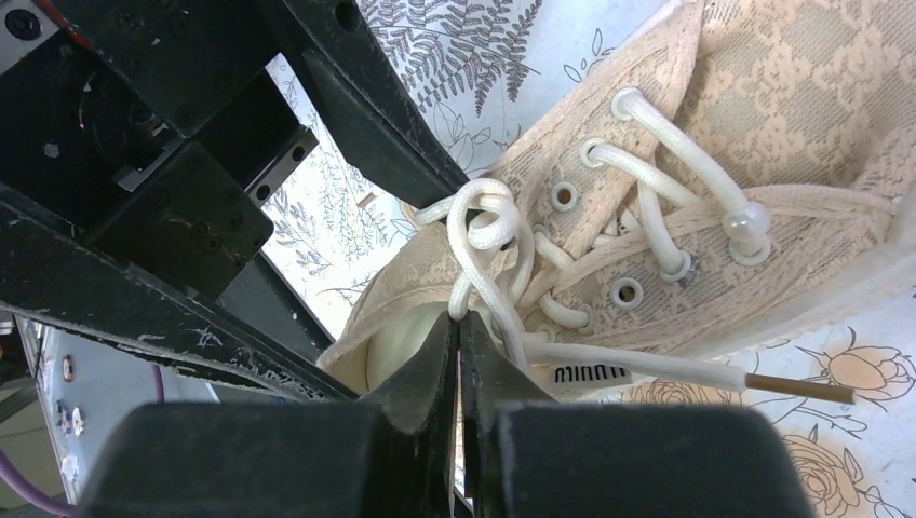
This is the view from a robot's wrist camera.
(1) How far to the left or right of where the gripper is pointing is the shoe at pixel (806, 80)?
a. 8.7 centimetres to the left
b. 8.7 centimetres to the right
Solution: b.
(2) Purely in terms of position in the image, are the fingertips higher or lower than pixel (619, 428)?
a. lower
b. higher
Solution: b.
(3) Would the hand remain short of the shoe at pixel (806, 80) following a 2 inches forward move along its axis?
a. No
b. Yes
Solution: a.
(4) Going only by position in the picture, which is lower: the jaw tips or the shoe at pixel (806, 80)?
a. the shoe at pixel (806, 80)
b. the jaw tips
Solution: b.
